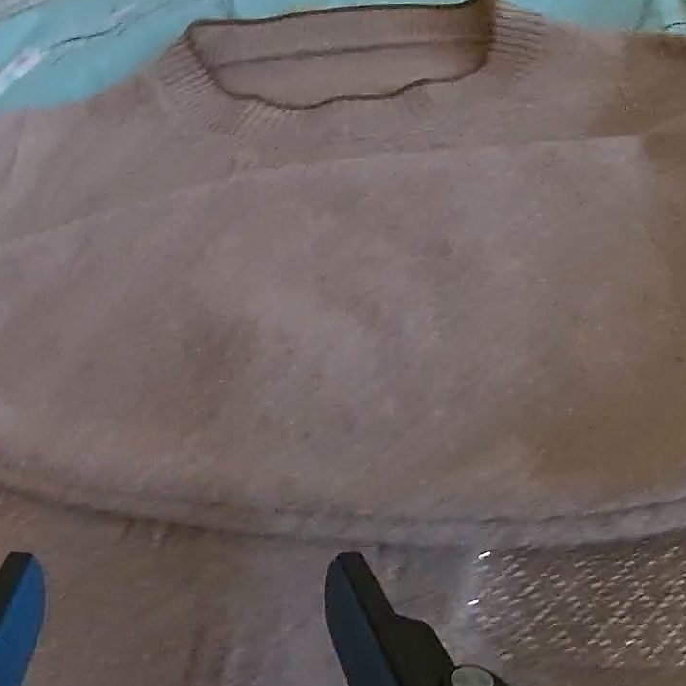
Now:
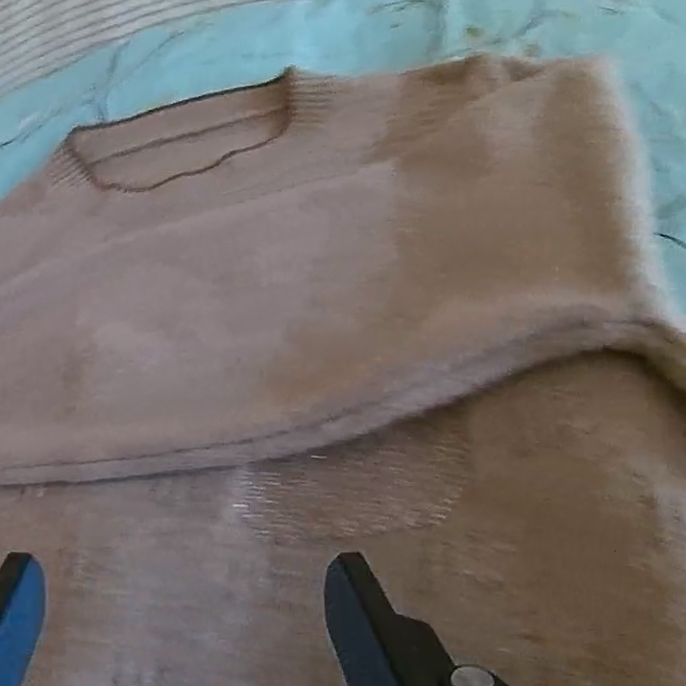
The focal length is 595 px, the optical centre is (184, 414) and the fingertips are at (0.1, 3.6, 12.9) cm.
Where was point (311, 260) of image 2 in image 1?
[547, 248]
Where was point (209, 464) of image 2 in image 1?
[442, 542]
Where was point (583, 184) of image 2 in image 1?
out of view
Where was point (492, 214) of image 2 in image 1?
out of view
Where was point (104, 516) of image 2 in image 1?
[265, 591]
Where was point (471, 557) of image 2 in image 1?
out of view
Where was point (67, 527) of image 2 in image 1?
[207, 599]
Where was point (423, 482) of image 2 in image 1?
out of view
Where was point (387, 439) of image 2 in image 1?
[674, 541]
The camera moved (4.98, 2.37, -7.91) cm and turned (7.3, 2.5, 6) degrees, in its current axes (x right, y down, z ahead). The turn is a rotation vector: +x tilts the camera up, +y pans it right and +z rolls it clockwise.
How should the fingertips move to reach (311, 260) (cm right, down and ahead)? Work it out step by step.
In image 1: (547, 248)
Lens distortion: too large to triangulate
Estimated depth ≈ 24.4 cm
Right of the camera ≈ 5.4 cm
Down from the camera ≈ -6.6 cm
From the fingertips = (right, down, depth) - fingertips = (5.4, -6.6, 24.4) - (0.1, 3.6, 12.9) = (5.3, -10.2, 11.5) cm
Would closing now pinch that exact spot? no
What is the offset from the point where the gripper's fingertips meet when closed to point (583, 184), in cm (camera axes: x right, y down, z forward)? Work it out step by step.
In image 1: out of view, so can't triangulate
Estimated depth ≈ 16.9 cm
Right of the camera ≈ 14.6 cm
Down from the camera ≈ -8.4 cm
From the fingertips = (right, down, depth) - fingertips = (14.6, -8.4, 16.9) - (0.1, 3.6, 12.9) = (14.5, -12.0, 4.0) cm
Would closing now pinch that exact spot? no
